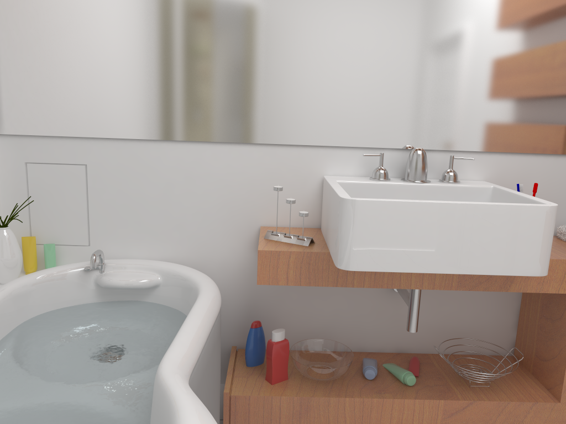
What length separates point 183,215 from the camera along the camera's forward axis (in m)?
1.98

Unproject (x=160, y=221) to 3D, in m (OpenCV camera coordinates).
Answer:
(-0.49, 0.04, 1.98)

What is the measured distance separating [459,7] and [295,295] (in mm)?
1291

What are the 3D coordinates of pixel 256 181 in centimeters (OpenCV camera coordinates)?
(-10, -12, 196)

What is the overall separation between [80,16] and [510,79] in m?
1.64

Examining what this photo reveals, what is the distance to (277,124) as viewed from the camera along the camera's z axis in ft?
6.26

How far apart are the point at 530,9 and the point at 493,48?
0.19 metres

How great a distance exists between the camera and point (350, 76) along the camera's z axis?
1.88m

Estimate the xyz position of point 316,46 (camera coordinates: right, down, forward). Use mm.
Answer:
(126, -626, 1852)

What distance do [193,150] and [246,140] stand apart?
0.70ft

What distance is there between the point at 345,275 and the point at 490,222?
0.49 m

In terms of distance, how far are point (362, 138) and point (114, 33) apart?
102 centimetres

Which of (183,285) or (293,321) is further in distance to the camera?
(293,321)

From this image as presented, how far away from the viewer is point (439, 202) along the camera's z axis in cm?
143

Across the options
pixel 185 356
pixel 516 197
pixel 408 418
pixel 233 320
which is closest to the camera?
pixel 185 356

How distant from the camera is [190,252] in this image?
2.01 m

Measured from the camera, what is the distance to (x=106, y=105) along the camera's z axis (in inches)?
74.1

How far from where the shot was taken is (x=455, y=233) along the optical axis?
145 centimetres

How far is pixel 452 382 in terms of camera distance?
1.89 m

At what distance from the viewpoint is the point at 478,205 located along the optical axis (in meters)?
1.43

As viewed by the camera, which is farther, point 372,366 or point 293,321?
point 293,321

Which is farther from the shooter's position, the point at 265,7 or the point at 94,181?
the point at 94,181

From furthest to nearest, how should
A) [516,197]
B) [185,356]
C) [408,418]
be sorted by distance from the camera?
[408,418], [516,197], [185,356]
